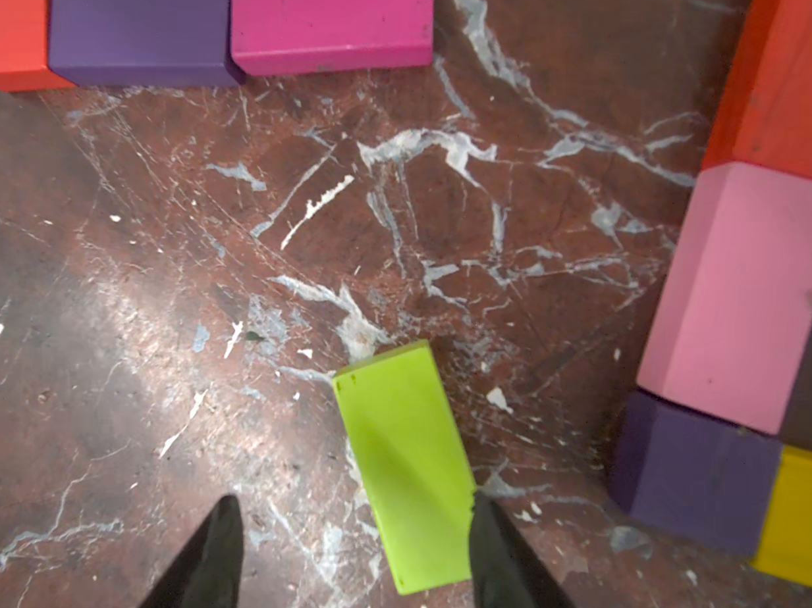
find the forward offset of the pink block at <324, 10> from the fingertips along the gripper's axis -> around 8.4 cm
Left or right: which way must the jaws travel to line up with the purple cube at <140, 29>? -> left
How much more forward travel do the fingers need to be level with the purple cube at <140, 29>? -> around 9.1 cm
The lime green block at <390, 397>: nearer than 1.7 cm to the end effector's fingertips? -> no
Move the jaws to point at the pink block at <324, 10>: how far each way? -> left 0.9 cm; up 9.1 cm
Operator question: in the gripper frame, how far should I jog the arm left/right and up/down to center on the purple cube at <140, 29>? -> left 6.7 cm; up 8.6 cm
